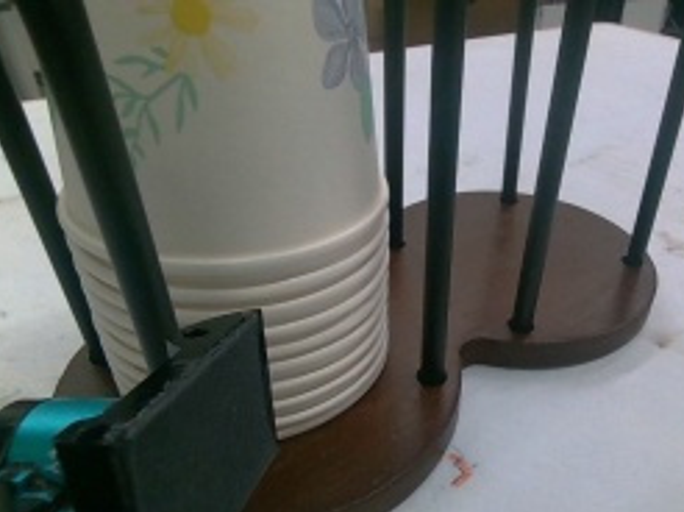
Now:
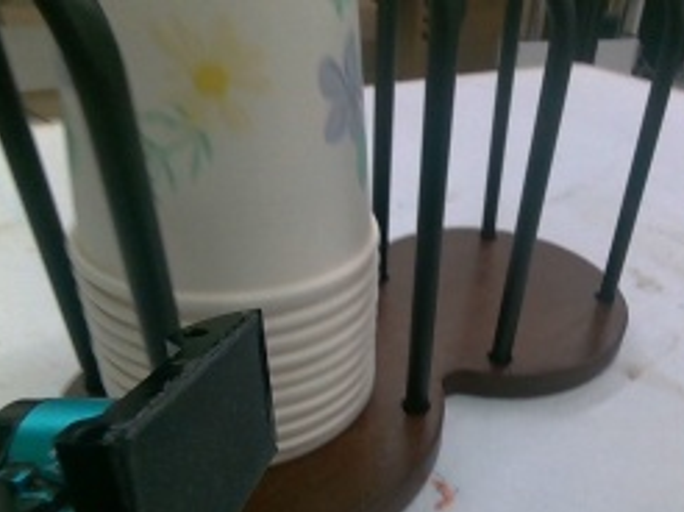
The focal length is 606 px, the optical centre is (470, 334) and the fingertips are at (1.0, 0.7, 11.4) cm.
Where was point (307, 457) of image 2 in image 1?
[317, 430]
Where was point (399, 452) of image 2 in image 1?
[413, 426]
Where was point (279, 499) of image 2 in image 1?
[289, 474]
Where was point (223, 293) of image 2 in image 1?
[220, 256]
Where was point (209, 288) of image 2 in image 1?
[205, 250]
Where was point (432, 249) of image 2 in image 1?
[445, 213]
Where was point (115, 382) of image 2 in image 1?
[116, 355]
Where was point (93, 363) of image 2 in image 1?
[94, 336]
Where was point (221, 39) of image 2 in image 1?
out of view
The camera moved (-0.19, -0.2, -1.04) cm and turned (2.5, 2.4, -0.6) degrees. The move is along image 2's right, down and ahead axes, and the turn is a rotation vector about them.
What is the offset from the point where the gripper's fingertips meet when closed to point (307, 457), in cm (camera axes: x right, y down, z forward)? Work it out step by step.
Same point in image 1: (317, 430)
Lens distortion: small
Corrected for the turn = (317, 430) rotated by (-2.5, -2.4, 0.6) degrees = (287, 457)
Disparity in x = 287 - 307 = -20 px
Pixels from centre = 287 - 470 = -183 px
Depth = (focal length * move right - pixels from centre * move ahead) / disparity = (606 * (-0.19) - (-183) * (-1.04)) / (-20) = (-115.14 - 190.32) / (-20) = -305.46 / (-20) = 15.3 cm
Right of the camera = (x - centre x) * depth / focal length = (307 - 470) * 15.3 / 606 = -4.1 cm
Down from the camera = (y - centre y) * depth / focal length = (457 - 334) * 15.3 / 606 = 3.1 cm
From the fingertips = (right, down, depth) - fingertips = (-4.1, 3.1, 15.3) - (1.0, 0.7, 11.4) = (-5.1, 2.4, 3.9) cm
Is that point where the fingertips would close? no
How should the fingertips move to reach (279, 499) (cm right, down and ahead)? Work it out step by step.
Same point in image 1: (289, 474)
Lens distortion: small
Corrected for the turn = (289, 474) rotated by (-2.5, -2.4, 0.6) degrees = (257, 502)
Disparity in x = 257 - 279 = -22 px
Pixels from centre = 257 - 470 = -213 px
Depth = (focal length * move right - pixels from centre * move ahead) / disparity = (606 * (-0.19) - (-213) * (-1.04)) / (-22) = (-115.14 - 221.52) / (-22) = -336.66 / (-22) = 15.3 cm
Right of the camera = (x - centre x) * depth / focal length = (279 - 470) * 15.3 / 606 = -4.8 cm
Down from the camera = (y - centre y) * depth / focal length = (499 - 334) * 15.3 / 606 = 4.2 cm
From the fingertips = (right, down, depth) - fingertips = (-4.8, 4.2, 15.3) - (1.0, 0.7, 11.4) = (-5.8, 3.5, 3.9) cm
Is that point where the fingertips would close? no
